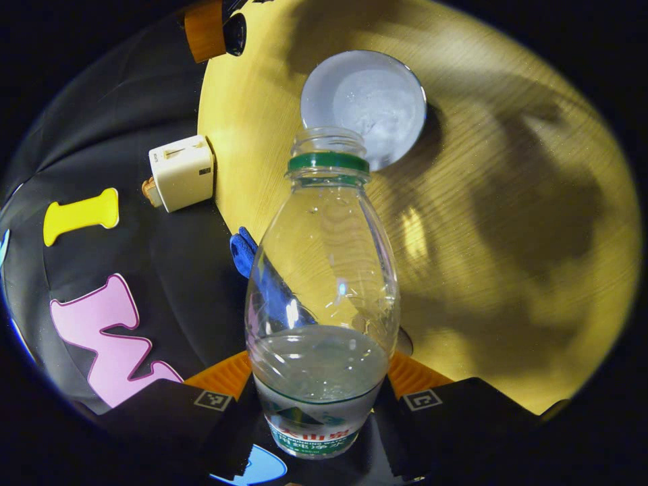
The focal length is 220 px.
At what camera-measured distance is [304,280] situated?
82 millimetres

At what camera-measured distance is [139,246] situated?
397 millimetres

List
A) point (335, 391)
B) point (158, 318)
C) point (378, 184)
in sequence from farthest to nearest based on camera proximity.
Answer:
point (158, 318)
point (378, 184)
point (335, 391)

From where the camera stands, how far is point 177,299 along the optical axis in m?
0.388

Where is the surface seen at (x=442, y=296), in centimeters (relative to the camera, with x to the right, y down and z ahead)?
(11.2, 5.6, 17.5)

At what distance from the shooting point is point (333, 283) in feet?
0.267

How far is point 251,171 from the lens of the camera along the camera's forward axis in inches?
13.05

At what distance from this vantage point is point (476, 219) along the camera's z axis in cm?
12.6

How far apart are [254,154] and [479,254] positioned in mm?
329

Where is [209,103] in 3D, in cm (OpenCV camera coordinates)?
(-26.5, -38.1, 35.7)

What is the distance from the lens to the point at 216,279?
0.465 metres

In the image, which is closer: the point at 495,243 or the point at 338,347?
the point at 338,347

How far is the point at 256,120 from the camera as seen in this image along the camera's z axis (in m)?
0.256

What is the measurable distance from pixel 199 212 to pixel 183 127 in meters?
0.334

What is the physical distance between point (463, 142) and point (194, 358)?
0.550 m

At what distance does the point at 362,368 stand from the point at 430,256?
0.128 metres

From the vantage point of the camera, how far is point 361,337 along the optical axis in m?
0.081

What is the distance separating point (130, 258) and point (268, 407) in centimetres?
53.6

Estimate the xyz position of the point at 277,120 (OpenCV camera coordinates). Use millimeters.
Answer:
(-55, -172, 223)

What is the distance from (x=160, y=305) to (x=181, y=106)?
2.201 feet

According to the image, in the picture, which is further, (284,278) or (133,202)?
(133,202)

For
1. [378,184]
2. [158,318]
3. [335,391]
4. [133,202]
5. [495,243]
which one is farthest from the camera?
[133,202]
